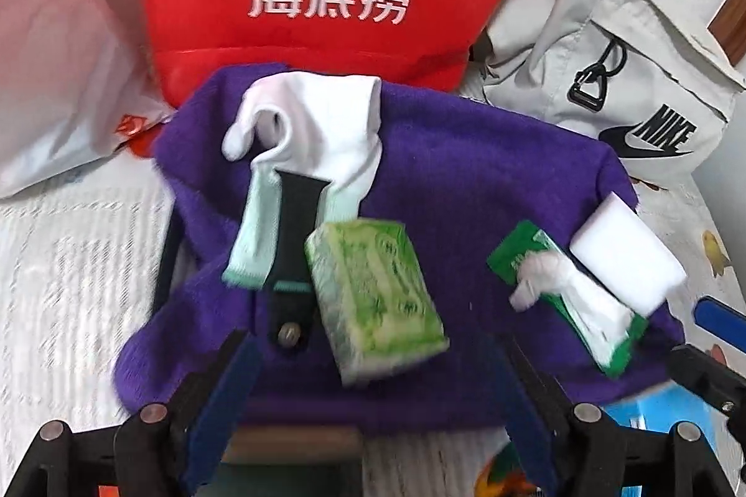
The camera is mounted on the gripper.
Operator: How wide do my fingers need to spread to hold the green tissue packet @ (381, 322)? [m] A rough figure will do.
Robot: About 0.05 meters, judging by the image.
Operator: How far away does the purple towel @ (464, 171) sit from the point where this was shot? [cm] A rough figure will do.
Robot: Maybe 27 centimeters.
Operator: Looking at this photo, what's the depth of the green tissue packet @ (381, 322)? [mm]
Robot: 168 millimeters from the camera.
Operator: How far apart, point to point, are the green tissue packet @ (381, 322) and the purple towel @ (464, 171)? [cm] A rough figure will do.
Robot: About 15 centimeters, straight-line.
